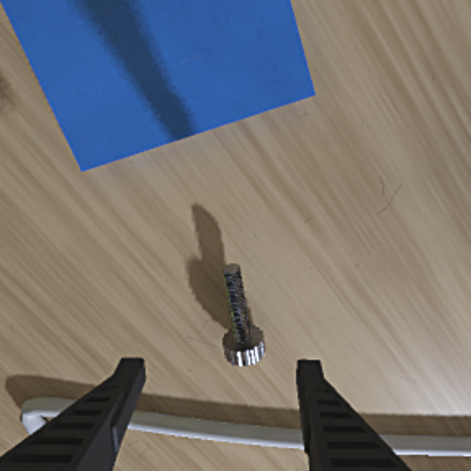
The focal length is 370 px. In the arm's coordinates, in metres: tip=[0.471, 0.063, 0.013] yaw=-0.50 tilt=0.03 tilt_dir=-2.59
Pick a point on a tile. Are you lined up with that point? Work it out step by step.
Tile: pixel (141, 5)
Where the gripper would land: (232, 295)
Offset right in the image ≈ -0.023 m
Offset up in the image ≈ 0.090 m
Image right, in the arm's axes = (cos(yaw), sin(yaw)) = (cos(-0.50), sin(-0.50)) = (0.878, -0.479)
Image up, in the arm's axes = (-sin(yaw), cos(yaw)) = (0.479, 0.878)
Move = offset right * image right + offset up * image up = -0.023 * (0.878, -0.479) + 0.090 * (0.479, 0.878) = (0.023, 0.090) m
New position = tip + move = (0.471, 0.063) + (0.023, 0.090) = (0.494, 0.153) m
Length of the move = sqrt(0.023^2 + 0.090^2) = 0.093 m
Lined up (within 0.02 m)? 0.093 >= 0.02, so no
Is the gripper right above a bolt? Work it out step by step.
Bolt: pixel (242, 339)
Where the gripper would land: (232, 295)
Offset right in the image ≈ 0.004 m
Offset up in the image ≈ -0.010 m
Image right, in the arm's axes = (cos(yaw), sin(yaw)) = (cos(-0.50), sin(-0.50)) = (0.878, -0.479)
Image up, in the arm's axes = (-sin(yaw), cos(yaw)) = (0.479, 0.878)
Move = offset right * image right + offset up * image up = 0.004 * (0.878, -0.479) + (-0.010) * (0.479, 0.878) = (-0.001, -0.011) m
New position = tip + move = (0.471, 0.063) + (-0.001, -0.011) = (0.470, 0.052) m
Length of the move = sqrt((-0.001)^2 + (-0.011)^2) = 0.011 m
Lined up (within 0.02 m)? 0.011 < 0.02, so yes
